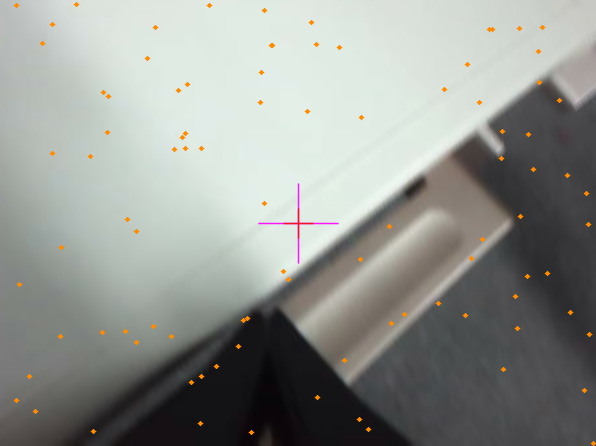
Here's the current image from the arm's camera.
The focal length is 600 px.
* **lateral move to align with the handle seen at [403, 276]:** 33 millimeters to the right
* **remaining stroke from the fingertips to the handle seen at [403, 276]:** 28 millimeters
